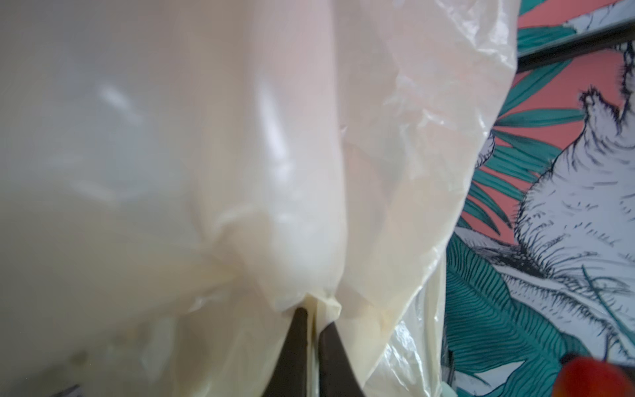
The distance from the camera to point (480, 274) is 61 cm.
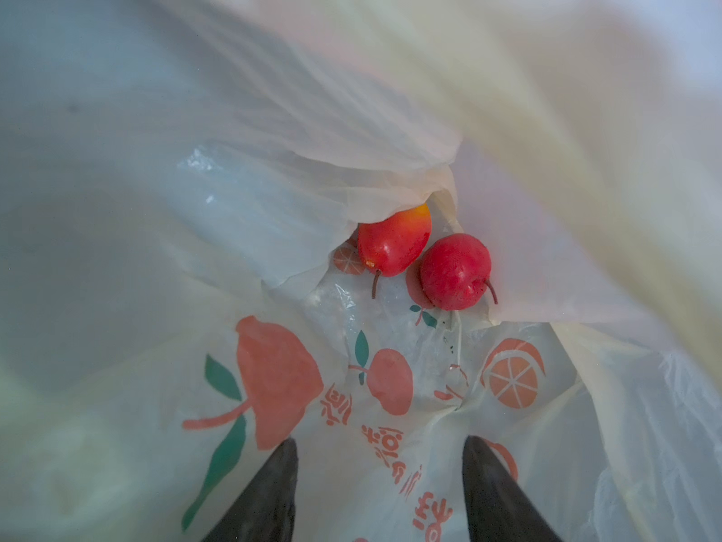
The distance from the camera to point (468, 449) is 9 cm.
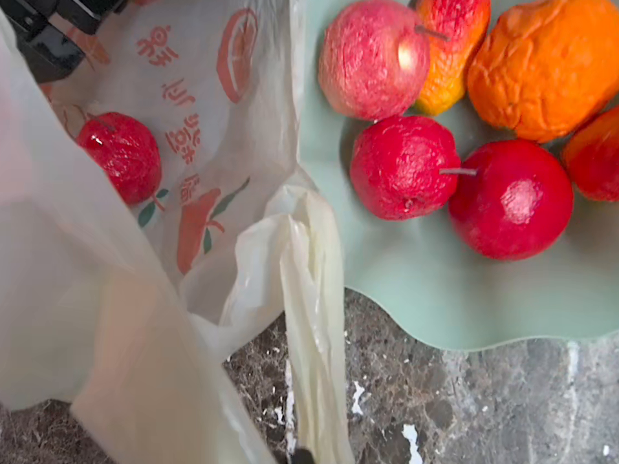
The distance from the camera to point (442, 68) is 25 cm.
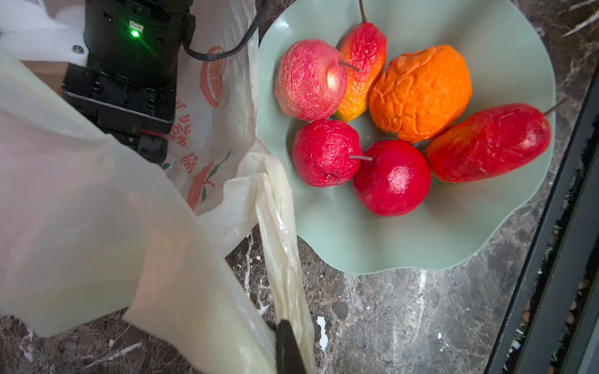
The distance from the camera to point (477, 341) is 24 cm.
